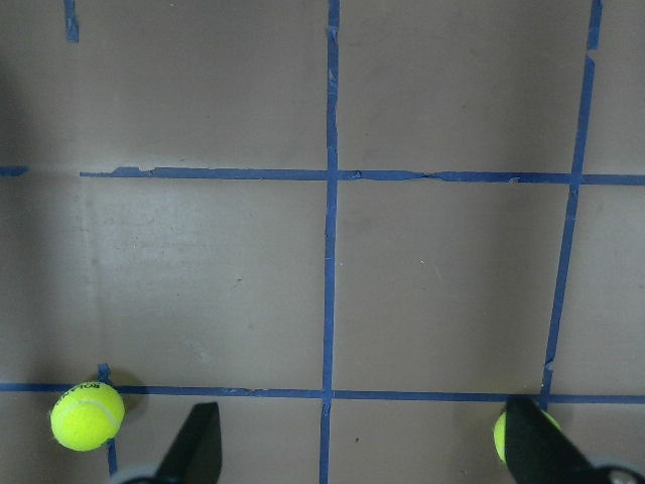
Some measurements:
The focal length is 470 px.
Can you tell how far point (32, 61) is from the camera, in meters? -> Depth: 0.437 meters.
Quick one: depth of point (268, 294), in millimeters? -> 487 millimeters, roughly.
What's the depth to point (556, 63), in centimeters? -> Estimated at 43.0 centimeters.
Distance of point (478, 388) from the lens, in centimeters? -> About 50.8 centimeters.
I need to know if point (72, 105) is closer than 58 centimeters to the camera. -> Yes.
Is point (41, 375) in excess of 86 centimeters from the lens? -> No.
